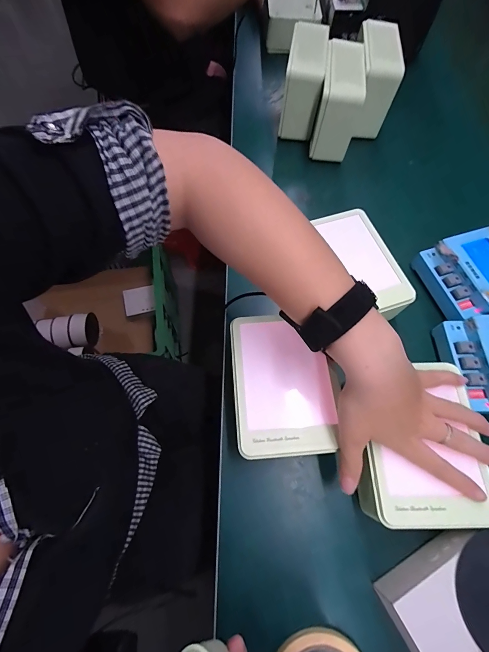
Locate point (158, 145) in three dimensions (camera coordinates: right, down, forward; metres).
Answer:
(-0.063, -0.133, 0.222)

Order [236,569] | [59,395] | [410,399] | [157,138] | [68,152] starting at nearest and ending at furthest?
[68,152] < [157,138] < [410,399] < [236,569] < [59,395]

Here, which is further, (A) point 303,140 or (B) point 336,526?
(A) point 303,140

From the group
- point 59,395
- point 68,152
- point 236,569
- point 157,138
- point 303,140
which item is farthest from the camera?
point 303,140

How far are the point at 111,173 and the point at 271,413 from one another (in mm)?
260

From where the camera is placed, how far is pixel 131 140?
0.190m

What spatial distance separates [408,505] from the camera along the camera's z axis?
0.831ft

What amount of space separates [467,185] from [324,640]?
672mm

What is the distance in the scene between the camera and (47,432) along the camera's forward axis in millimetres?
358

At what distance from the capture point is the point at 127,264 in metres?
1.091

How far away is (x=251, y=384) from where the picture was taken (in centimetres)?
33.4

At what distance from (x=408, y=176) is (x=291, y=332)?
0.399 m

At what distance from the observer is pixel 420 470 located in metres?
0.258

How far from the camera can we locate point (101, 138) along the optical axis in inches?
7.34

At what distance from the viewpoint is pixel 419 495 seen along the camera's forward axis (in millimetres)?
255

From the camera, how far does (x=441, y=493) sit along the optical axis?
0.836 feet

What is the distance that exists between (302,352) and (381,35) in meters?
0.508

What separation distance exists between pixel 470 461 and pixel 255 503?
198 millimetres

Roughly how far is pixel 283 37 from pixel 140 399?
759mm

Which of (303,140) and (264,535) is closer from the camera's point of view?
(264,535)

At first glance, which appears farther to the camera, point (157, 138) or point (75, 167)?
point (157, 138)

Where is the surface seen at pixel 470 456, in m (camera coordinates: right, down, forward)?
(0.196, 0.113, 0.261)

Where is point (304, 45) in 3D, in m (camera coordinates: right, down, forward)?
(0.090, -0.421, 0.451)
